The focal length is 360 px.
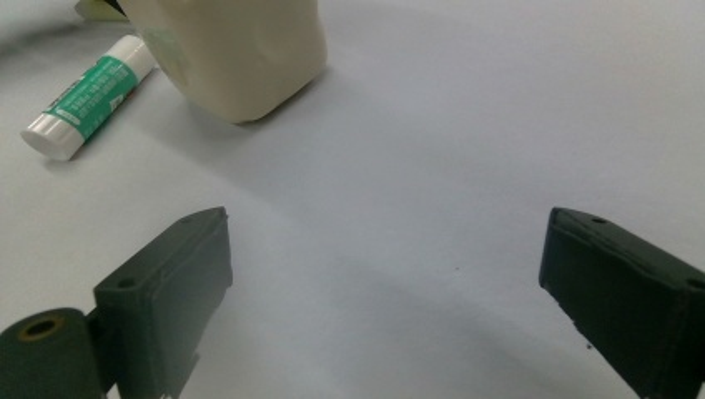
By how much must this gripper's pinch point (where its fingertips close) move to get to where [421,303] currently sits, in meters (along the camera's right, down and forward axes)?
(0.017, 0.032, 0.021)

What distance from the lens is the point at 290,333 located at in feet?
0.44

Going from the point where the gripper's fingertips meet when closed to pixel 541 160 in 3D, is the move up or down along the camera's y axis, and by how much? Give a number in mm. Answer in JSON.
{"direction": "up", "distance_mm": 24}

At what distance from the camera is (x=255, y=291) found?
145 mm

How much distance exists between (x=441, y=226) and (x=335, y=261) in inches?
1.83

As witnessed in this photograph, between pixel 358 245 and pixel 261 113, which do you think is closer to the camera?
pixel 358 245

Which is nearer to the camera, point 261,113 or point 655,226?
point 655,226

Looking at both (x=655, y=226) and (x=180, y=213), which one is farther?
(x=180, y=213)

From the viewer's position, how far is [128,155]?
20.8 centimetres

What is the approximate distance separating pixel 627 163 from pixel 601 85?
0.182ft

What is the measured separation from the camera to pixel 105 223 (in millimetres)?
179

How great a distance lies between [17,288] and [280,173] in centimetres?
12.8

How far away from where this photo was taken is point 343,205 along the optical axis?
0.17 m

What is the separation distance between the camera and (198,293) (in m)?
0.08

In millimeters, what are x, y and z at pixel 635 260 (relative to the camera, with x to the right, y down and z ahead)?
(52, 11, 66)

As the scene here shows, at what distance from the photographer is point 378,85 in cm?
21.4

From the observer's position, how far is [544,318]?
0.406ft

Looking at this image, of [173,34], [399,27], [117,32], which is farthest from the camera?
[117,32]

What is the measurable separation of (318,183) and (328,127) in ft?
0.13

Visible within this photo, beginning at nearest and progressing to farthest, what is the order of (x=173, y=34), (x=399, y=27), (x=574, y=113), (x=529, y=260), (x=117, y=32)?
1. (x=529, y=260)
2. (x=173, y=34)
3. (x=574, y=113)
4. (x=399, y=27)
5. (x=117, y=32)

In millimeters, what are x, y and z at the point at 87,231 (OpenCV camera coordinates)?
(-131, 16, 177)

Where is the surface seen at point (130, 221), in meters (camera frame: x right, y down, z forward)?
(-0.109, 0.011, 0.177)

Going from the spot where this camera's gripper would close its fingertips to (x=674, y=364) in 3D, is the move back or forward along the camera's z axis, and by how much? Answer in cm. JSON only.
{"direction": "back", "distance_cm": 5.2}

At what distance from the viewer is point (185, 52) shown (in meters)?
0.17

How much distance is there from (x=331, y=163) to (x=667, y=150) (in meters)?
0.15

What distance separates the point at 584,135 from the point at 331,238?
0.13m

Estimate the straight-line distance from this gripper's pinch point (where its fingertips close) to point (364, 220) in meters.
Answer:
0.05
